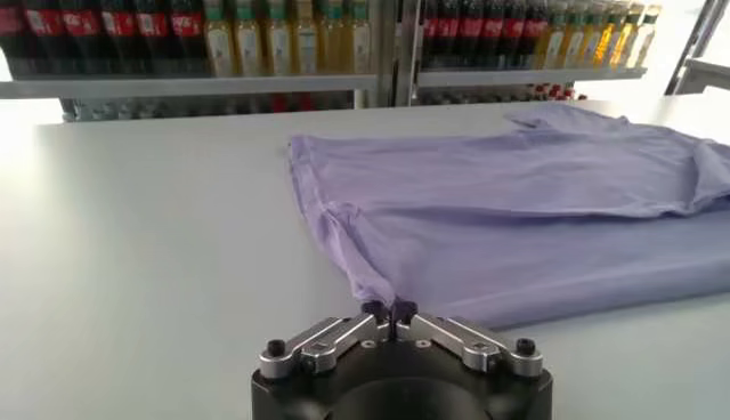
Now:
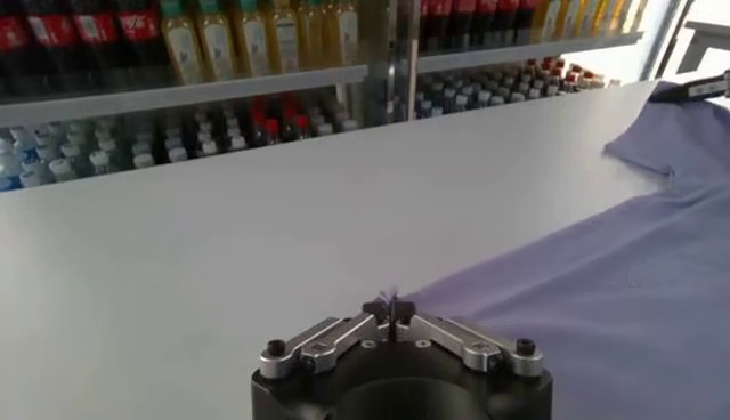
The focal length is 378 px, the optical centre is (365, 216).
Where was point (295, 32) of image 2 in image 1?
[316, 41]
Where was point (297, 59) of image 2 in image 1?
[314, 64]
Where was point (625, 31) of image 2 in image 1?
[630, 66]
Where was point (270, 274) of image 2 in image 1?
[236, 181]
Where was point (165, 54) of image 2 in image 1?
[204, 50]
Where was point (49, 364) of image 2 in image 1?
[82, 206]
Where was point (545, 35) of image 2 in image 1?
[548, 63]
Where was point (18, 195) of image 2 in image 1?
[77, 125]
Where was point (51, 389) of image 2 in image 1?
[82, 217]
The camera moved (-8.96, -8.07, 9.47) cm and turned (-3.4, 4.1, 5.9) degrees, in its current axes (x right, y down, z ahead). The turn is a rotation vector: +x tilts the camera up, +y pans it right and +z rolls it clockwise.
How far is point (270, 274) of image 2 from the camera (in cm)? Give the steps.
In image 1: (236, 181)
Lens distortion: small
Without the rotation = (236, 181) rotated by (3.4, -4.1, -5.9) degrees = (200, 172)
Disparity in y = 172 - 274 = -102 px
Pixels from centre = 172 - 216 = -44 px
Depth = (focal length * move down - pixels from centre * move ahead) / disparity = (378 * (-8.07) - (-44) * 9.47) / (-102) = (-3050.46 - (-416.68)) / (-102) = -2633.78 / (-102) = 25.8 cm
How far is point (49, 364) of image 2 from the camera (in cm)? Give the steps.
In image 1: (82, 206)
Lens distortion: small
Without the rotation = (82, 206) rotated by (3.4, -4.1, -5.9) degrees = (36, 215)
Disparity in y = 215 - 364 = -149 px
Pixels from centre = 215 - 216 = -1 px
Depth = (focal length * move down - pixels from centre * move ahead) / disparity = (378 * (-8.07) - (-1) * 9.47) / (-149) = (-3050.46 - (-9.47)) / (-149) = -3040.99 / (-149) = 20.4 cm
